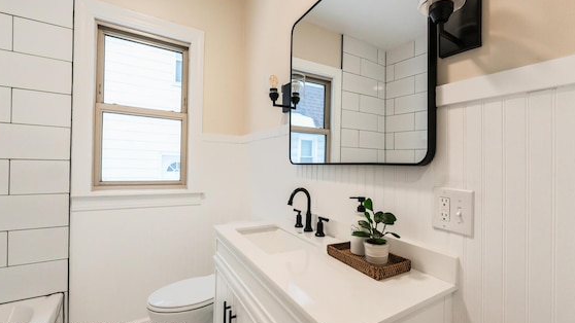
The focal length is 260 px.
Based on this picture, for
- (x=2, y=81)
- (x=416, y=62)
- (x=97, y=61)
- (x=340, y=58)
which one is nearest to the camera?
(x=416, y=62)

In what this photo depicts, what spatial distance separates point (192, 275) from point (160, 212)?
1.83 ft

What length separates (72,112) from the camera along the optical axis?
164 centimetres

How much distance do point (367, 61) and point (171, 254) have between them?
186 centimetres

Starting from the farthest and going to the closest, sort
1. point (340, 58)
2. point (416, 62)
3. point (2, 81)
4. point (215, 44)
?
1. point (215, 44)
2. point (2, 81)
3. point (340, 58)
4. point (416, 62)

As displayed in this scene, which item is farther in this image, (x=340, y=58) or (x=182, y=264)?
(x=182, y=264)

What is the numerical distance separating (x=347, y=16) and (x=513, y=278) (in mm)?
1104

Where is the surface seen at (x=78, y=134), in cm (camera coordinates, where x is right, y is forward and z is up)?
(-134, 166, 18)

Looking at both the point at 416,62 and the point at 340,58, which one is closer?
the point at 416,62

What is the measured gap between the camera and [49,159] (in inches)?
62.1

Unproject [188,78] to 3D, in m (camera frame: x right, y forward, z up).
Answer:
(-0.80, 2.08, 0.67)

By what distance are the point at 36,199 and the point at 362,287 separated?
1892mm

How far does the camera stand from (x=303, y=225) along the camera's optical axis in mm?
1422

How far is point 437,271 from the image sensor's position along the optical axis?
32.0 inches

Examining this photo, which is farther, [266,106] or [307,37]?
[266,106]

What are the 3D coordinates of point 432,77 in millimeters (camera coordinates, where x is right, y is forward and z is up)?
(459, 825, 267)

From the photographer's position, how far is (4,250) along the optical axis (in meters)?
1.47

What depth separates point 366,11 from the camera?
3.52 feet

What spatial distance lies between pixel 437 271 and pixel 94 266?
199 centimetres

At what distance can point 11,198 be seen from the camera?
4.86 ft

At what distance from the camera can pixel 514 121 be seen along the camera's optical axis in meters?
0.67

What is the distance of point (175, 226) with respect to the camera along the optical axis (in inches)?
77.1

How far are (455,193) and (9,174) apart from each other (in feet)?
7.23
